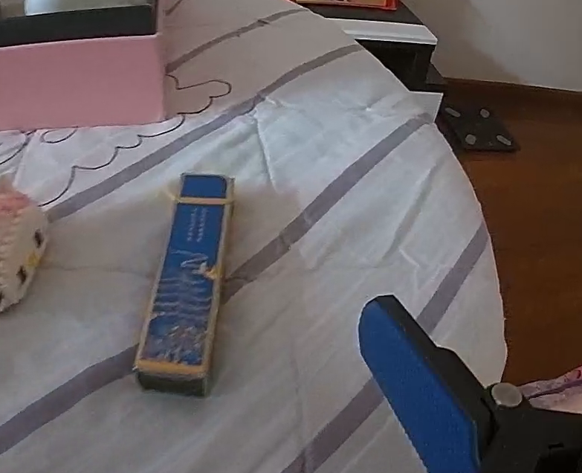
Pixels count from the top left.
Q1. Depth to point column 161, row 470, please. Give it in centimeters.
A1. Roughly 10.6 cm from the viewpoint.

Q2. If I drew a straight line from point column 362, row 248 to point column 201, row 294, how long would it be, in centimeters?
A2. I'd say 6.4 cm.

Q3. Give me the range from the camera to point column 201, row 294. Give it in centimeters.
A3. Looks like 13.0 cm.

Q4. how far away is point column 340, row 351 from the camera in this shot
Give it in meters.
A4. Looks like 0.138 m.

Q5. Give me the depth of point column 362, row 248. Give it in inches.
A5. 6.5 in or so.

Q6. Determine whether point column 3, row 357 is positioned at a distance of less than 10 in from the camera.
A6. Yes

